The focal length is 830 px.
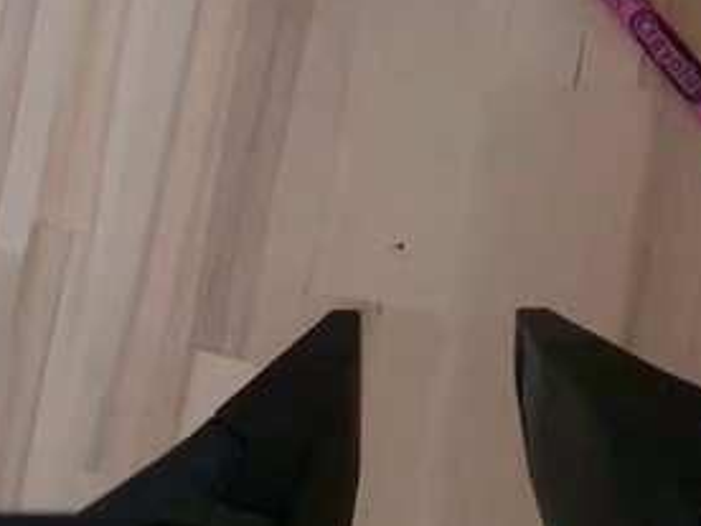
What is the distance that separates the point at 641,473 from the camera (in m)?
0.069

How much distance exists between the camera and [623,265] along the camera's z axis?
0.663ft

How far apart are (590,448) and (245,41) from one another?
22.5 cm

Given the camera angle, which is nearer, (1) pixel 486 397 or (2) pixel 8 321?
(1) pixel 486 397

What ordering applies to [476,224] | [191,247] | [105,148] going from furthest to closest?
[105,148] > [191,247] > [476,224]

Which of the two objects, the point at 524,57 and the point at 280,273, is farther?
the point at 280,273

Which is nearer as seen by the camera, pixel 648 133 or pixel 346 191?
pixel 648 133

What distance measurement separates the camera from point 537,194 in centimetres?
21.6

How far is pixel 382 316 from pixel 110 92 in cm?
14.6

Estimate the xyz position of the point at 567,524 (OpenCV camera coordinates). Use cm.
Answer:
(2.3, 2.8, 8.8)

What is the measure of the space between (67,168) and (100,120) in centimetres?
2.3

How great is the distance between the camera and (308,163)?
0.256 metres

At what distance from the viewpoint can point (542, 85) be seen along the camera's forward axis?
8.58 inches

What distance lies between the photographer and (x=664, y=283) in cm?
19.7

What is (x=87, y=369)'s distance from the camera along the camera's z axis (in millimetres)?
297

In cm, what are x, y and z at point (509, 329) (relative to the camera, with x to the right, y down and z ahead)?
(4.2, 1.7, 21.6)

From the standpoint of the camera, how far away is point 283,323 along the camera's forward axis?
255 mm

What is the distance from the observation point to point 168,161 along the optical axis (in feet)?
0.946

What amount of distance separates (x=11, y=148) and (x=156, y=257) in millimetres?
97

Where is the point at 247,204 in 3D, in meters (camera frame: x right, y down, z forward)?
(-0.033, -0.019, 0.267)

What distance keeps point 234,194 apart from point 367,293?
61mm

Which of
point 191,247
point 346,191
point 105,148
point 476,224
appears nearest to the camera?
point 476,224
